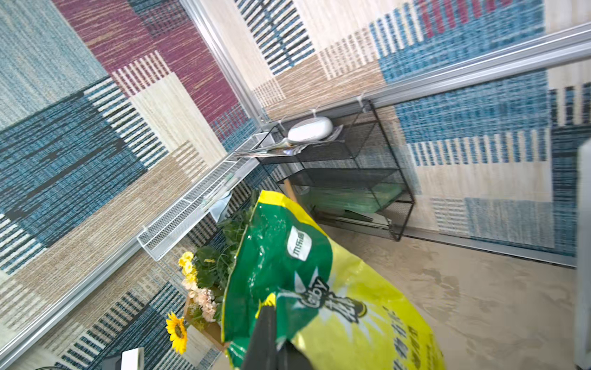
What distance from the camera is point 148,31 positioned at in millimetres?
585

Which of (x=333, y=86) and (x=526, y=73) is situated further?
(x=333, y=86)

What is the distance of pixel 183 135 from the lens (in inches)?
25.74

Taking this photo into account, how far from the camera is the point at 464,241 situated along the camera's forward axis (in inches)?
24.31

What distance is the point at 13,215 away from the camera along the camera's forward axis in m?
0.432

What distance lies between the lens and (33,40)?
0.443 meters

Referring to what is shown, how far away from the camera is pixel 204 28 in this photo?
0.670 meters

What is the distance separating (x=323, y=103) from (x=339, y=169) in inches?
7.38

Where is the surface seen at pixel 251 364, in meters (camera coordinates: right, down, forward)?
(-0.013, 0.046, 0.065)

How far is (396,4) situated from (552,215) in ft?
1.516

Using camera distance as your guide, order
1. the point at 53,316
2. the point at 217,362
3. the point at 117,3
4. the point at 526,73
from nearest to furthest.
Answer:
the point at 526,73 < the point at 53,316 < the point at 117,3 < the point at 217,362

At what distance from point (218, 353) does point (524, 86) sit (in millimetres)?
918

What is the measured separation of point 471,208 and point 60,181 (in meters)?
0.921

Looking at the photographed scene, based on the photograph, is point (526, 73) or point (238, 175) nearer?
point (526, 73)

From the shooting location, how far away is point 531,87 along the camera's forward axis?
0.389m

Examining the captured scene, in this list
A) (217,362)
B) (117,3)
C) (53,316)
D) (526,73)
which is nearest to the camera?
(526,73)

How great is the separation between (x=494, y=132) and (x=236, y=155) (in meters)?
0.538

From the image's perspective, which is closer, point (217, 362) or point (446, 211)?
point (446, 211)

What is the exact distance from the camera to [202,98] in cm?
68.7

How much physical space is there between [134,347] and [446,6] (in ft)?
3.077

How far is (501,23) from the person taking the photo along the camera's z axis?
35.9 cm

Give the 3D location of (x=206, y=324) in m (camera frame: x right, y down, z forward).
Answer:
(-0.208, 0.303, 0.534)

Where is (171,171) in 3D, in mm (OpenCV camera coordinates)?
(-348, -35, 635)
